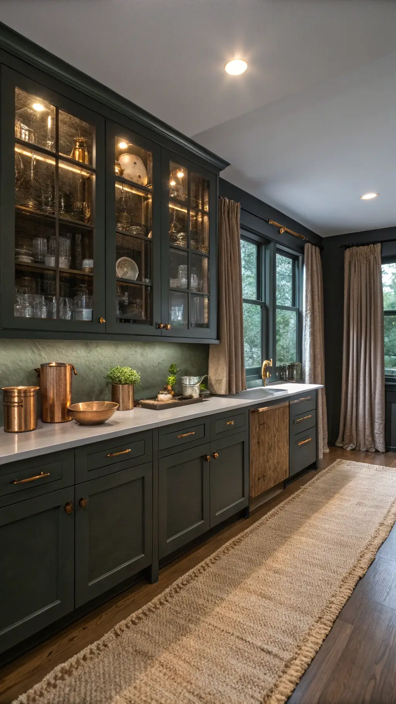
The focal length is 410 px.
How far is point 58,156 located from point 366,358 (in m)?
4.20

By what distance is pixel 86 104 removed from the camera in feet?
7.02

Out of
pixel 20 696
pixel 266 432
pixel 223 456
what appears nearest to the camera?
pixel 20 696

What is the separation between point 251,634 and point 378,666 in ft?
1.70

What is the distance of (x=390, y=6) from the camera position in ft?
5.22

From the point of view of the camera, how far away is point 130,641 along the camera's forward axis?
177 cm

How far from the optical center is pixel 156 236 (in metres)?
2.60

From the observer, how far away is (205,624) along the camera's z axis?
1890 millimetres

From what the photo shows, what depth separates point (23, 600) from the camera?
1617 millimetres

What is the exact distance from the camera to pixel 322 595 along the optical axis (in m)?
2.13

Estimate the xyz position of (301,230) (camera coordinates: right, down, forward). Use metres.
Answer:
(1.26, -1.47, 4.99)

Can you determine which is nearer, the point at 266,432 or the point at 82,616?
the point at 82,616

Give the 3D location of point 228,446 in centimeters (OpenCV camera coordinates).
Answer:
(21, 64, 279)

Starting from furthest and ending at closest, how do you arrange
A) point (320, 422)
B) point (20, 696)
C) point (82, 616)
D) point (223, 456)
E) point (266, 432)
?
point (320, 422) → point (266, 432) → point (223, 456) → point (82, 616) → point (20, 696)

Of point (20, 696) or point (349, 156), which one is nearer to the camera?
point (20, 696)

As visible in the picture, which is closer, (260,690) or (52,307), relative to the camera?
(260,690)

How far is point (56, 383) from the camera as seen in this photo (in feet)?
7.04

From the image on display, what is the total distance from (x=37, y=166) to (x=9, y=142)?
18 cm

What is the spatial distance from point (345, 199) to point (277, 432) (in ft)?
8.02

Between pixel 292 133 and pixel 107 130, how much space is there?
1.30 meters

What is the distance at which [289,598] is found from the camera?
2.10 m

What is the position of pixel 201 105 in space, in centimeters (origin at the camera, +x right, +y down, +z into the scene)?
(2, -140, 235)

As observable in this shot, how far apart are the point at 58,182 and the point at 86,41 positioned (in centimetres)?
61
